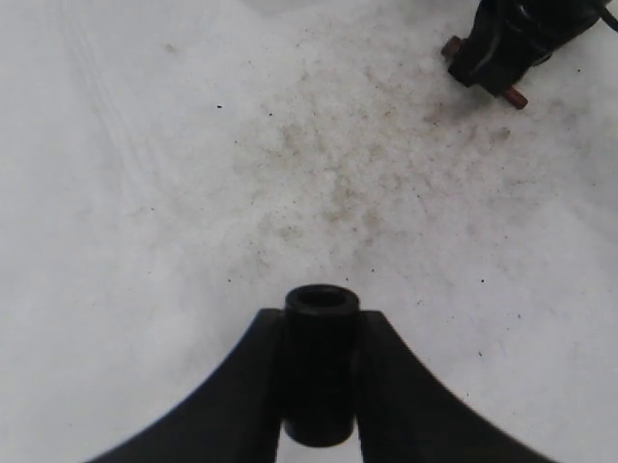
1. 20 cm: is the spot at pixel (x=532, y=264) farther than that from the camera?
Yep
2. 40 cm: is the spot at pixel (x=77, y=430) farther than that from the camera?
Nope
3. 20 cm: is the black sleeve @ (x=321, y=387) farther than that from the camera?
Nope
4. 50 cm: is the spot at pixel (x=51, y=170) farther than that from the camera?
Nope
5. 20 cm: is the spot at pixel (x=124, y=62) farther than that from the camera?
Yep
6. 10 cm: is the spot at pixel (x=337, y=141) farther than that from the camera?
Yep
